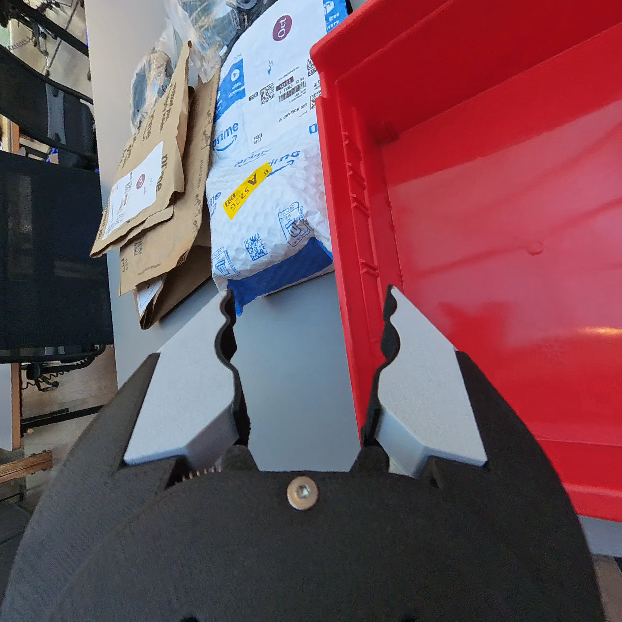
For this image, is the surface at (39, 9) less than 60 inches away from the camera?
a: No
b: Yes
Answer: a
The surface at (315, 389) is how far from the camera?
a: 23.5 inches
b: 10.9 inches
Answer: b
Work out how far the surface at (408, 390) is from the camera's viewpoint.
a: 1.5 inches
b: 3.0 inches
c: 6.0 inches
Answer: b
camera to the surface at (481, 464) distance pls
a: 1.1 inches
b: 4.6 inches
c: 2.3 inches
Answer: c
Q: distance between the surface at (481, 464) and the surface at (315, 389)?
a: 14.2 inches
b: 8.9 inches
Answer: b
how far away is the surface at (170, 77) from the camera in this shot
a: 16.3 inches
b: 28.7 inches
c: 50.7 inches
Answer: a
